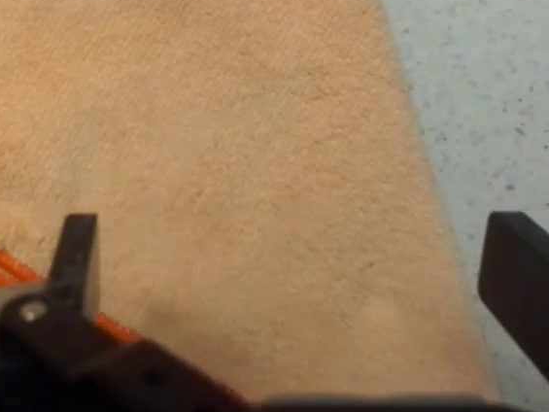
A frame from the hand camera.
Range to the spot at pixel x=107, y=6? Roughly is fine. approximately 8 inches
Guess how far the spot at pixel x=131, y=16 is from the lens. Roughly is fine. approximately 8 inches
Estimate the real-world distance between the spot at pixel x=246, y=45 and the spot at pixel x=291, y=194. Roughly is fine. approximately 2 inches
What is the depth value of the spot at pixel x=246, y=45? Roughly is fine. approximately 9 inches
Has the spot at pixel x=291, y=194 got more than 20 inches of space between it and the camera? (yes/no) no
